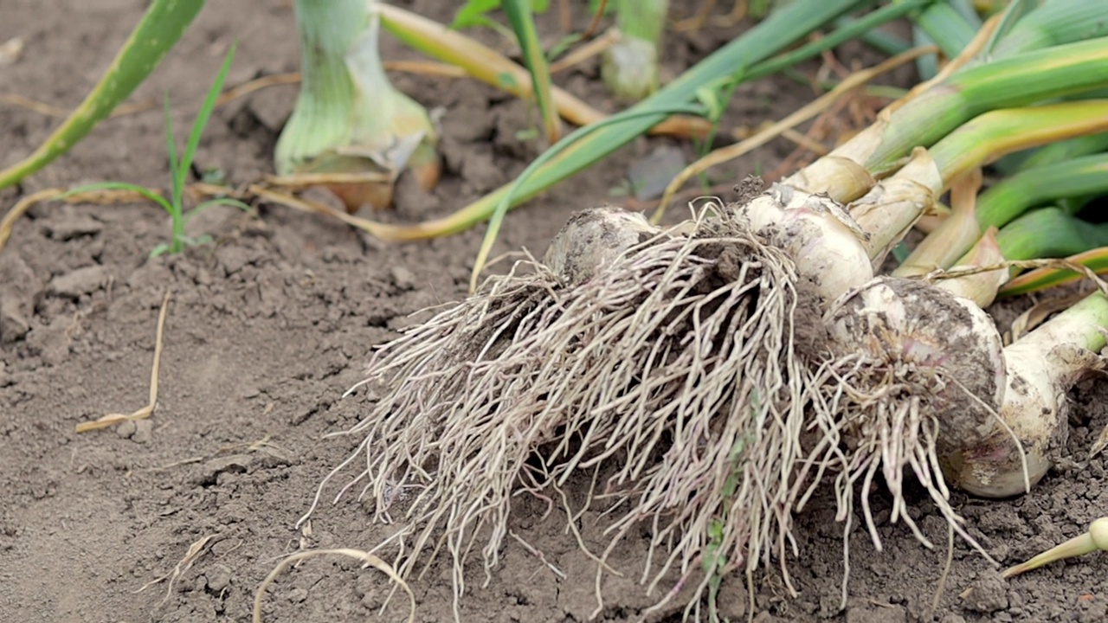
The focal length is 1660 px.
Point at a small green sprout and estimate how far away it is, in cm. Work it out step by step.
Location: (178, 174)
Edges: (150, 254), (232, 46)
Span in pixels = √((232 − 150)² + (254 − 46)²) = 224 px
Actual span ≈ 9.5 cm
Distance = focal length × actual span ÷ span in pixels = 1660 × 9.5 ÷ 224 = 70.4 cm
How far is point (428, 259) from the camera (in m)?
0.74
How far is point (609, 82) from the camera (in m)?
0.85
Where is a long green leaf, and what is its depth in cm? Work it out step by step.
Location: (201, 125)
Edges: (174, 198), (234, 43)
Span in pixels = √((234 − 174)² + (198 − 43)²) = 166 px
Actual span ≈ 7.0 cm
Distance = focal length × actual span ÷ span in pixels = 1660 × 7.0 ÷ 166 = 70.0 cm
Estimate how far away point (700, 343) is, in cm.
55.6
